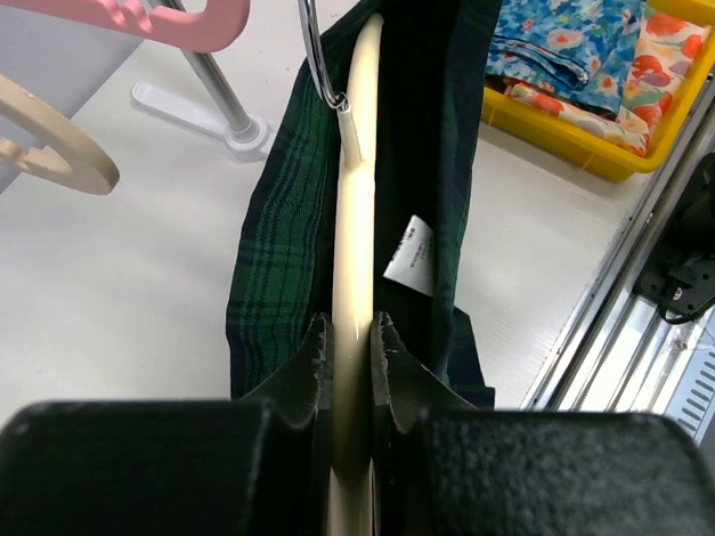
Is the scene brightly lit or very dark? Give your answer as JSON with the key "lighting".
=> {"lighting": "brightly lit"}
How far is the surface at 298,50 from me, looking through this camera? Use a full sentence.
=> The depth of the surface at 298,50 is 62.6 cm.
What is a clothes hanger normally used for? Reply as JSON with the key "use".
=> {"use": "hanging up clothes"}
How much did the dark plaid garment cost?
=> Can't tell from the photo.
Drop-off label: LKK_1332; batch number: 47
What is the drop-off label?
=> LKK_1332
